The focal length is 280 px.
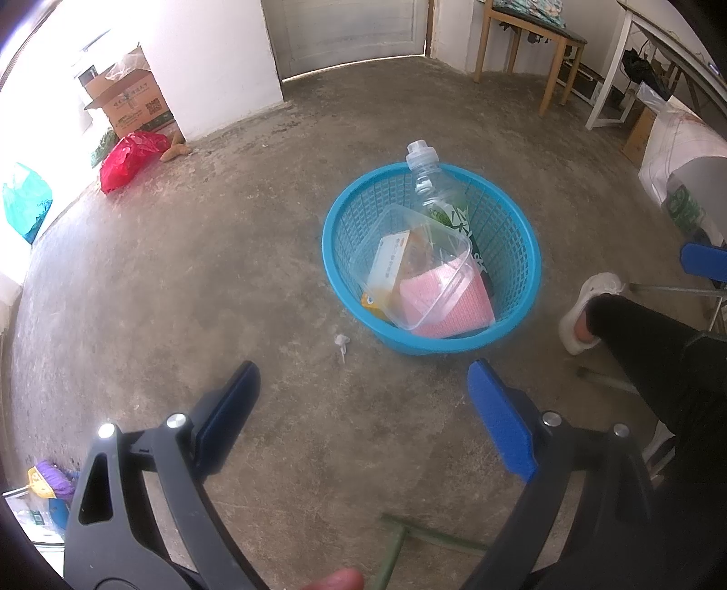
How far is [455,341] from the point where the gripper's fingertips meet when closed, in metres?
0.148

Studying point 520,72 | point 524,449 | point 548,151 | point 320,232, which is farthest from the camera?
point 520,72

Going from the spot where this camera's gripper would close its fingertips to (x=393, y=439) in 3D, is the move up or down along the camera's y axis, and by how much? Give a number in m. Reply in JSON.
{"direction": "down", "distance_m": 0.202}

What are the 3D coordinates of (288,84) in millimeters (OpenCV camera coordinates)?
(-327, -879, 926)

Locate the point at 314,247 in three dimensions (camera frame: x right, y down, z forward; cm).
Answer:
(-10.2, -8.6, 55.5)

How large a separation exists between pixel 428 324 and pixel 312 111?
84.7cm

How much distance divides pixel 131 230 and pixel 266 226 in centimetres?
49.4

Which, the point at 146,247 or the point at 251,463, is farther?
the point at 146,247

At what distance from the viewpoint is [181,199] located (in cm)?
64.9

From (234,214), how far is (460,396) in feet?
2.047

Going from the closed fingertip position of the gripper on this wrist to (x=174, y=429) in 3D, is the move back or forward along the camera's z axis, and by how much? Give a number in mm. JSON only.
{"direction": "back", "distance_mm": 67}

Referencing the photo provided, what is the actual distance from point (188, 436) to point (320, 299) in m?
0.441

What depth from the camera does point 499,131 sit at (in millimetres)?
743

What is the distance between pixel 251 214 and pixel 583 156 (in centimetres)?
113.6

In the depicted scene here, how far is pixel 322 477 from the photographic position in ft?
1.212

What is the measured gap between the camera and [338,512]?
341 mm

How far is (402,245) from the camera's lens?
1.235 ft

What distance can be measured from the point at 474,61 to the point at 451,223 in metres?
1.253

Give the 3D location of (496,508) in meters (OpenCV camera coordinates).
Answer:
(0.222, 0.371, 0.324)

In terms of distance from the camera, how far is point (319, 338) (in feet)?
1.552

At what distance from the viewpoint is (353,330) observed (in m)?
0.477

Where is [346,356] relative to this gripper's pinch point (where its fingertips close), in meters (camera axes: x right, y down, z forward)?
(-0.030, 0.078, 0.327)

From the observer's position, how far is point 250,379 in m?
0.105

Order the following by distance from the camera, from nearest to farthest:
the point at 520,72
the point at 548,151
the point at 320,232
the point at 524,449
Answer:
the point at 524,449
the point at 320,232
the point at 548,151
the point at 520,72

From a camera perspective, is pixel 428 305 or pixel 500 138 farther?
pixel 500 138

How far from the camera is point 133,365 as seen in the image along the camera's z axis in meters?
0.449

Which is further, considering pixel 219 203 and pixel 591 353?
pixel 219 203
